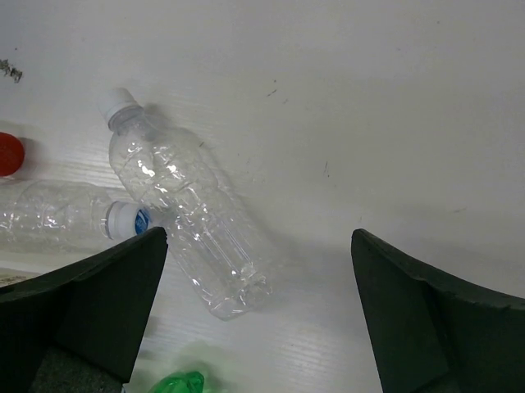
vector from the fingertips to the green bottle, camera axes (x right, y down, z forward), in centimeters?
[-5.8, 14.1, 12.4]
